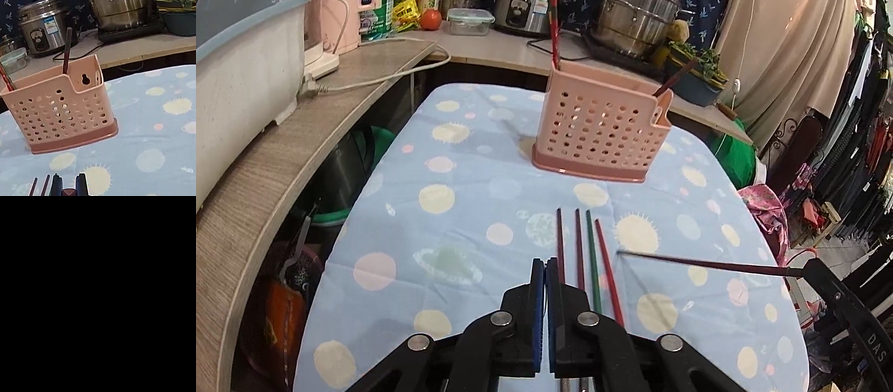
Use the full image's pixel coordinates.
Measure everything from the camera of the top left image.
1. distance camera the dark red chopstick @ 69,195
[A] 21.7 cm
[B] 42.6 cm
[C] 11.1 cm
C
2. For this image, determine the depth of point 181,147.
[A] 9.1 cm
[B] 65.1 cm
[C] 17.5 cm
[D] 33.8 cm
D
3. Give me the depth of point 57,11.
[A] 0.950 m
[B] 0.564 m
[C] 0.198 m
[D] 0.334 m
A
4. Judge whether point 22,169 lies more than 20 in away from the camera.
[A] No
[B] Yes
A
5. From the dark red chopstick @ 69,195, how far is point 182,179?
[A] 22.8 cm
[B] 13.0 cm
A
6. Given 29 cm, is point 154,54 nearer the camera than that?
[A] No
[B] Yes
A
